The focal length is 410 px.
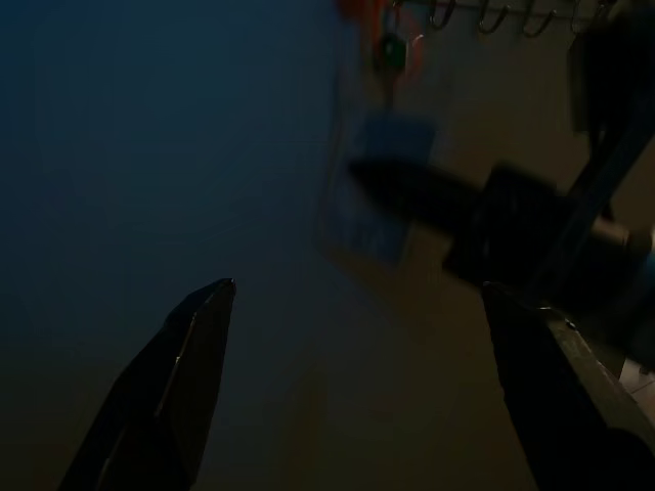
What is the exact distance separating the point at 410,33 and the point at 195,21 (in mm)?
132

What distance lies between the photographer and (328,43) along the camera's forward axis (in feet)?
0.783

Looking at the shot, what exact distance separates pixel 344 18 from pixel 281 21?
0.126 feet

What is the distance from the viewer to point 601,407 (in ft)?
0.207

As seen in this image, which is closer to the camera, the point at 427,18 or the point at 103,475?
the point at 103,475

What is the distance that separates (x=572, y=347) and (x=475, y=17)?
0.897 feet

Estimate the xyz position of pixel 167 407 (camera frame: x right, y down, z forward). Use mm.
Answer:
(-26, 26, 67)

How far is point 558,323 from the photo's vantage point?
0.077 metres

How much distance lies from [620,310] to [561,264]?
32 mm

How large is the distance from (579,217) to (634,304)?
0.043m

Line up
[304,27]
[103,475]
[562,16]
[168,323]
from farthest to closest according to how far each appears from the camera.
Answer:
[562,16]
[304,27]
[168,323]
[103,475]

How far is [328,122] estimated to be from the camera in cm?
25.1

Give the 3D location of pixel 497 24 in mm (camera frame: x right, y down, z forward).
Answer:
(118, -156, 284)

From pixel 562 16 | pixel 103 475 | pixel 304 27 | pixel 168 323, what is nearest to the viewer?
pixel 103 475

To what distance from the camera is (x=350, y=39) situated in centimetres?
24.4

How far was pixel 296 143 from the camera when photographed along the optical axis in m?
0.247

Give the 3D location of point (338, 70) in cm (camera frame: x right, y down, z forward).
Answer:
(0.5, -10.7, 24.5)

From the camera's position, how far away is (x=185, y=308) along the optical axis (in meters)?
0.086

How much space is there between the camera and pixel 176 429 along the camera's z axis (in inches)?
2.72

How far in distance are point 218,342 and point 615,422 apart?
0.252 ft

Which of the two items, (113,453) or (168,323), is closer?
(113,453)

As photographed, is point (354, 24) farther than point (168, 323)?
Yes

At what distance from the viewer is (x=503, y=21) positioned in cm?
28.6
